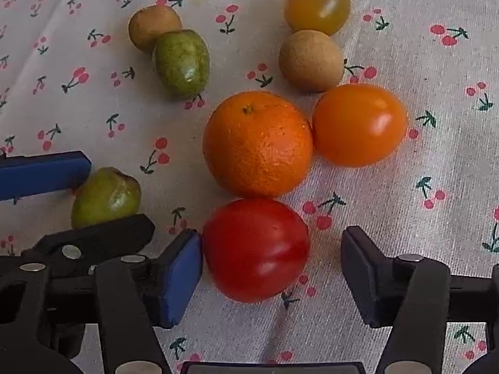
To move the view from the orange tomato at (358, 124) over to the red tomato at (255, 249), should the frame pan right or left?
Left
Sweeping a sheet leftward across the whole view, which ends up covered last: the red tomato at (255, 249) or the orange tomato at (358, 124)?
The red tomato
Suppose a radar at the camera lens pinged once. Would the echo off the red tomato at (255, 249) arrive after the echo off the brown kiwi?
No
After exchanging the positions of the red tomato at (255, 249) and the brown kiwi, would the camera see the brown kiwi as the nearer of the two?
Yes
